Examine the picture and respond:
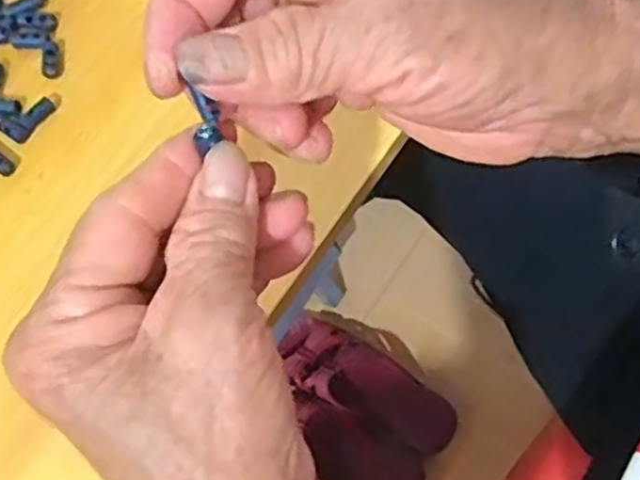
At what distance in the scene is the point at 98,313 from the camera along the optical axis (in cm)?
18.5

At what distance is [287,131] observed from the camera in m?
0.213

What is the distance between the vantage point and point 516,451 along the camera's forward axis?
0.754 m

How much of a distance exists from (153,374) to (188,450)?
2.1cm

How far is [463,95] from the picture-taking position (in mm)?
193

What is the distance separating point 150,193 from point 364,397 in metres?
0.584

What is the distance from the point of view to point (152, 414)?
0.173 m

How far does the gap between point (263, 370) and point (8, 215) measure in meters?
0.210

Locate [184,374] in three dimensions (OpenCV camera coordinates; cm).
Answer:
(-3.2, 3.3, 17.3)

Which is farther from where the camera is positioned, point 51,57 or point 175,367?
point 51,57

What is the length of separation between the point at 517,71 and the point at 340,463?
599 millimetres

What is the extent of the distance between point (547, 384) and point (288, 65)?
328mm

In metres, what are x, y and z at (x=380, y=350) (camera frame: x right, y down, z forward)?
(0.067, 0.123, 0.789)

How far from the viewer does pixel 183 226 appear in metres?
0.201

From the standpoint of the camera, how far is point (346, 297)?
0.844m

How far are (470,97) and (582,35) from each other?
0.114ft

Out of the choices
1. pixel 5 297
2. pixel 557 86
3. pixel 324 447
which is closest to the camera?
pixel 557 86

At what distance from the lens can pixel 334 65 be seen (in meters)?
0.194

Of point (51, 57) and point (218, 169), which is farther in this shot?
point (51, 57)

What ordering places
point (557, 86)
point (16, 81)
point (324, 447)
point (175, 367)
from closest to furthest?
point (175, 367) → point (557, 86) → point (16, 81) → point (324, 447)

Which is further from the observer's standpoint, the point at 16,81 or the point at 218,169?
the point at 16,81

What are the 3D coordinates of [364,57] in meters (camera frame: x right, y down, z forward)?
(0.012, -0.045, 0.190)

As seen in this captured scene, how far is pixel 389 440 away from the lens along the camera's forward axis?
74.1cm
